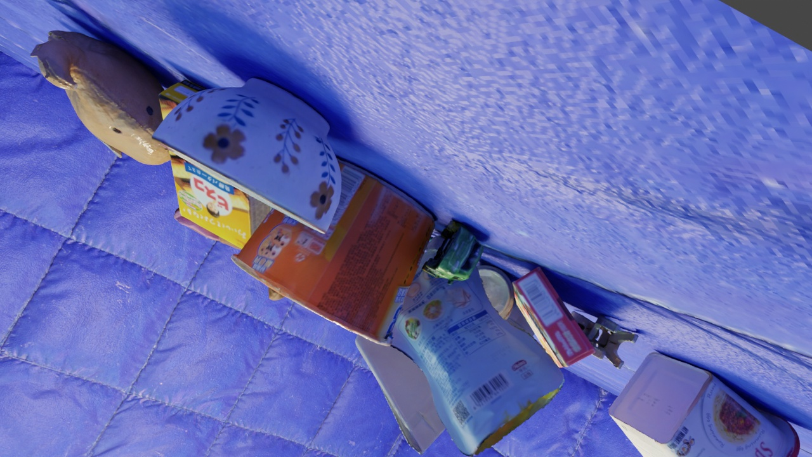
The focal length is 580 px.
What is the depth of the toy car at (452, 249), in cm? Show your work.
Endpoints: (463, 225), (435, 277)
Actual size ≈ 4.9 cm
Apparent size = √((463 − 435)² + (277 − 225)²) = 59 px
Depth = focal length × actual size / apparent size = 580 × 4.9 / 59 = 48.2 cm
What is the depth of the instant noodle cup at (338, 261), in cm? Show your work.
Endpoints: (232, 256), (392, 333)
Actual size ≈ 15.0 cm
Apparent size = √((392 − 232)² + (333 − 256)²) = 178 px
Depth = focal length × actual size / apparent size = 580 × 15.0 / 178 = 48.9 cm
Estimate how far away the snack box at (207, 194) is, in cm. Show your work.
Endpoints: (159, 94), (242, 247)
Actual size ≈ 15.1 cm
Apparent size = √((242 − 159)² + (247 − 94)²) = 174 px
Depth = focal length × actual size / apparent size = 580 × 15.1 / 174 = 50.3 cm
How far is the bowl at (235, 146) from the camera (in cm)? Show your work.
Endpoints: (163, 117), (337, 208)
Actual size ≈ 11.8 cm
Apparent size = √((337 − 163)² + (208 − 117)²) = 196 px
Depth = focal length × actual size / apparent size = 580 × 11.8 / 196 = 34.9 cm
